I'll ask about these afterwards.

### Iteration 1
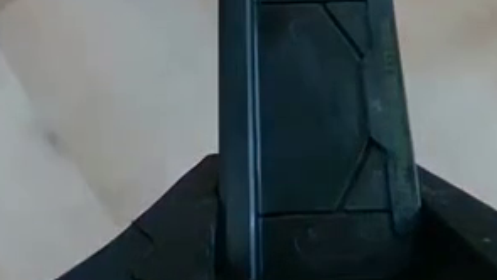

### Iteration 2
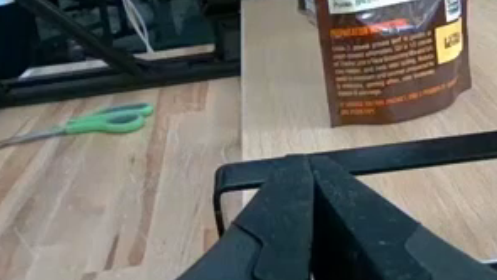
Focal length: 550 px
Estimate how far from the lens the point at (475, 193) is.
17.5cm.
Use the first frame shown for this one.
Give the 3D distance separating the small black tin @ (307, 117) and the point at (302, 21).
1.7cm.
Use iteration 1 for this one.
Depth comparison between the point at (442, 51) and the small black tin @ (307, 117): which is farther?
The point at (442, 51).
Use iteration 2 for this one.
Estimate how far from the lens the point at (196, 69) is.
76.7cm.
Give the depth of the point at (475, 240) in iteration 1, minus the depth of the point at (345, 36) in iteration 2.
-15.2cm.
